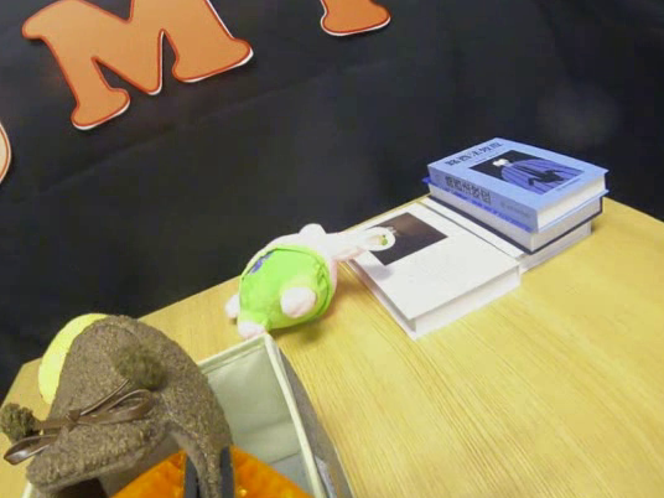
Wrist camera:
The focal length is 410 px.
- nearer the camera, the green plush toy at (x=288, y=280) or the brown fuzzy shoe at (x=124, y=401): the brown fuzzy shoe
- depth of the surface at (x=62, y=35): 20.5 inches
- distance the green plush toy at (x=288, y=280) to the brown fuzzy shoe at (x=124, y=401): 13.6 inches
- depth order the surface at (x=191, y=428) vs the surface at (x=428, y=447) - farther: the surface at (x=428, y=447)
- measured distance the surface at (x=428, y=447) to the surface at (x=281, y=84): 27.0 inches
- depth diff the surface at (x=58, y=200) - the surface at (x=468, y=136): -8.6 inches
